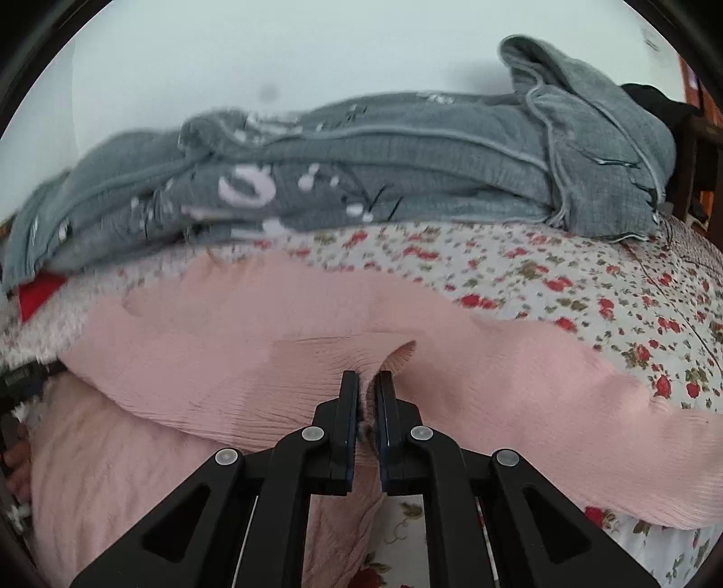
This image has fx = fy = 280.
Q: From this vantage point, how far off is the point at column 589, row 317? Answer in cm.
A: The point at column 589, row 317 sits about 18.7 cm away.
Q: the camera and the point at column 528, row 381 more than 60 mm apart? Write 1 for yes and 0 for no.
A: 1
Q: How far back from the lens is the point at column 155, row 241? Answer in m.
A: Somewhere near 0.429 m.
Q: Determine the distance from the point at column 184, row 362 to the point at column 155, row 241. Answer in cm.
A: Approximately 41.1 cm.
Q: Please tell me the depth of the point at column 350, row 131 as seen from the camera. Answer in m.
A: 0.331 m.
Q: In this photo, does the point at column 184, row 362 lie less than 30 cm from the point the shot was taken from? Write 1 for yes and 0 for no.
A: 1
